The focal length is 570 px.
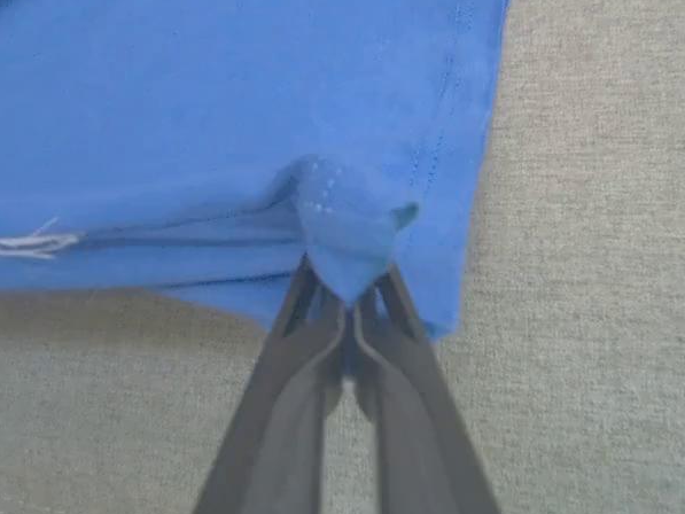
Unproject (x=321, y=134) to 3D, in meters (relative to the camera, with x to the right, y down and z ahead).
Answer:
(-0.007, -0.040, 0.181)

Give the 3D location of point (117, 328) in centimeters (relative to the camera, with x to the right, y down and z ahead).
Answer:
(-8.1, 2.6, 20.4)

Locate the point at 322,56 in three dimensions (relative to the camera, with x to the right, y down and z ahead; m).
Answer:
(-0.007, -0.071, 0.195)

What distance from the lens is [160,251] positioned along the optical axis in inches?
6.60

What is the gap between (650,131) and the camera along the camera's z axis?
0.173 meters

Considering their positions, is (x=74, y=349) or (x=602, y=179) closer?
(x=602, y=179)

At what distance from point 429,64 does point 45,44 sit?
0.165m

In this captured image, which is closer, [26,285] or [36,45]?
[26,285]

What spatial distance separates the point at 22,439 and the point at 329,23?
0.603 ft

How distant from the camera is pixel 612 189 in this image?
6.74 inches

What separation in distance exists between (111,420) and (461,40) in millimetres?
177

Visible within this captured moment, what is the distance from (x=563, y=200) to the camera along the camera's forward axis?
0.570 ft

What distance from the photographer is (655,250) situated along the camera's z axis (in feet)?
0.540

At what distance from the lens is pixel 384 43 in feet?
0.633

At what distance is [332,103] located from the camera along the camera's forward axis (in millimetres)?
186

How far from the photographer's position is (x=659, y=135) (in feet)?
0.563

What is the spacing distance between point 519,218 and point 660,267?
41 mm

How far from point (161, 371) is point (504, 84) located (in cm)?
15.2

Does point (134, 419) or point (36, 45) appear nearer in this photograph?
point (134, 419)

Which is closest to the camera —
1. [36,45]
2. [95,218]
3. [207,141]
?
[95,218]

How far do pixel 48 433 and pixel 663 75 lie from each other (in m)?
0.237

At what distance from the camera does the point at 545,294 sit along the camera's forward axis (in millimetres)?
169

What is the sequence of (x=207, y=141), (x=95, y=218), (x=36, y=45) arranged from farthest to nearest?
(x=36, y=45)
(x=207, y=141)
(x=95, y=218)
